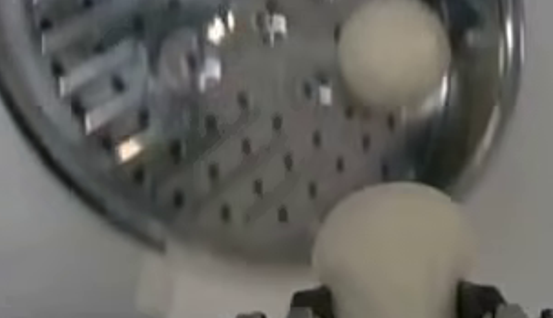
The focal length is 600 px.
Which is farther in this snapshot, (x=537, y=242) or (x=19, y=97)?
(x=537, y=242)

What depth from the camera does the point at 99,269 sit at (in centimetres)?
47.0

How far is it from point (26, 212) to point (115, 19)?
184 mm

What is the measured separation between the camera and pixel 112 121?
34.0 cm

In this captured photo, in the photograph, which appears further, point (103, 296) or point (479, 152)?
point (103, 296)

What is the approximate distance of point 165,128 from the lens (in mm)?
349

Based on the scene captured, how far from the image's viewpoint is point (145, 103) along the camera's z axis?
0.35 meters

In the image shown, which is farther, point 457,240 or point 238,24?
point 238,24

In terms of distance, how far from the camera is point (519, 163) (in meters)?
0.51

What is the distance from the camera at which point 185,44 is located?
1.175ft

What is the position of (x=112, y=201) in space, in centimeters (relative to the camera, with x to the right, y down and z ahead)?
(-8.3, 2.2, 32.7)

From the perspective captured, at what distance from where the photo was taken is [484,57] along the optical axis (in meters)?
0.36

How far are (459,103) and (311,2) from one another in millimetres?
115

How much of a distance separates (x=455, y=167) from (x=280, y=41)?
0.13m

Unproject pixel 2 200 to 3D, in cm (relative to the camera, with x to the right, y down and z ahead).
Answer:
(-19.0, 2.9, 45.6)

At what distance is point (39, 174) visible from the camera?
1.530ft

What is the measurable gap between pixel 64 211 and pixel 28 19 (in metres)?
0.18

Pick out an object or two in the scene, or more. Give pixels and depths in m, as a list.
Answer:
- cream-white bun [391, 258]: 0.227 m
